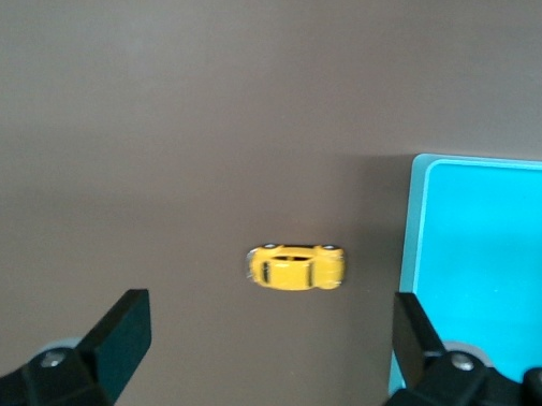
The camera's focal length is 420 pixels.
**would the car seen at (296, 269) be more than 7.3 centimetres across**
no

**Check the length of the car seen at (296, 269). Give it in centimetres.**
about 11.1 centimetres

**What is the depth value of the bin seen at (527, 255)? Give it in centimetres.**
about 47.6 centimetres

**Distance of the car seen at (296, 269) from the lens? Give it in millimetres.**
about 463 millimetres

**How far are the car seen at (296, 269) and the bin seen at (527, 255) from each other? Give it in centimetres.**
about 26.7 centimetres

